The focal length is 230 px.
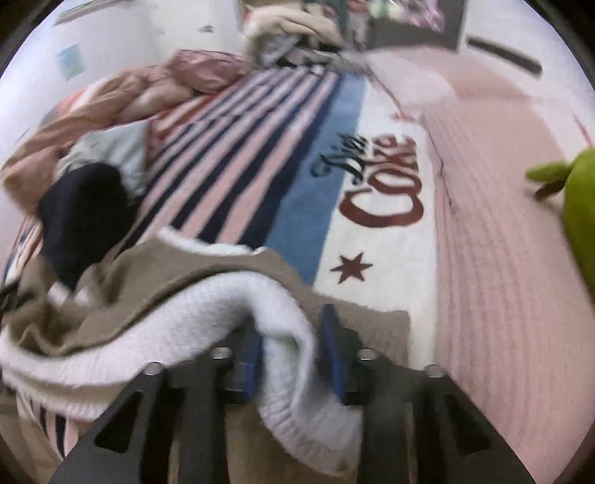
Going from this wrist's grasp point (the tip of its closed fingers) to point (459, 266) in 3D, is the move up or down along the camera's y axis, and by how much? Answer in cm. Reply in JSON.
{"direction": "up", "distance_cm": 2.4}

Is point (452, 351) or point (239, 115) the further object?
point (239, 115)

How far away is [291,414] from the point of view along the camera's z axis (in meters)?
0.081

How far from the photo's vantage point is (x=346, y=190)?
0.278 meters

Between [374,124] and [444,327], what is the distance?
15.18 inches

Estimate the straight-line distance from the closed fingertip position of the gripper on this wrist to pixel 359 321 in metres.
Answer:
0.059

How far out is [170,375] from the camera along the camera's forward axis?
6.4 centimetres

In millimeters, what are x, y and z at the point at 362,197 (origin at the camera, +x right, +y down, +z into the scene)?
(84, -66, 267)

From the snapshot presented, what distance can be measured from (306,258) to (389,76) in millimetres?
629

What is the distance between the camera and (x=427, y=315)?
0.174 meters

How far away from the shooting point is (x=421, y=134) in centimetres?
34.0

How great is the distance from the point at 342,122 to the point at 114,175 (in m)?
0.421

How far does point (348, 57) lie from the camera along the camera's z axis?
2.056 feet

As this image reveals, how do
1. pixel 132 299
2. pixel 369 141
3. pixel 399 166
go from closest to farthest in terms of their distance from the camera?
pixel 132 299
pixel 399 166
pixel 369 141

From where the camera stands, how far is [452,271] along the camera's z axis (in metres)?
0.176

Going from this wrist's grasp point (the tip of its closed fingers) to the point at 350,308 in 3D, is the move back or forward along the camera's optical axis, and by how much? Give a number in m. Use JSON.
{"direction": "forward", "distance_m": 0.043}

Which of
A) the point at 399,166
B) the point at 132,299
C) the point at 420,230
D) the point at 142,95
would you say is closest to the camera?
the point at 132,299

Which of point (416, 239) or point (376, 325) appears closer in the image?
point (376, 325)

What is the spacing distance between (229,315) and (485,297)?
18.4 cm

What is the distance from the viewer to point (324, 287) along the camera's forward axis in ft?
0.688

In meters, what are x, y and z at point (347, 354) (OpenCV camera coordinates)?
(0.021, 0.039, 0.079)

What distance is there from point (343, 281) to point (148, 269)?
0.210m

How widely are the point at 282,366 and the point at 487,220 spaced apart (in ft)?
0.696

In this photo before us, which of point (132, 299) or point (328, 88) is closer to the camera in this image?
point (132, 299)

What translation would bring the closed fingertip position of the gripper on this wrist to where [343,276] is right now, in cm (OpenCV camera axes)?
(4.6, -1.3, 8.4)

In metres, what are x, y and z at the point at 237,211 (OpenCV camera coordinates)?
(-0.070, -0.051, 0.282)

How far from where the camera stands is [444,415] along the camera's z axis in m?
0.043
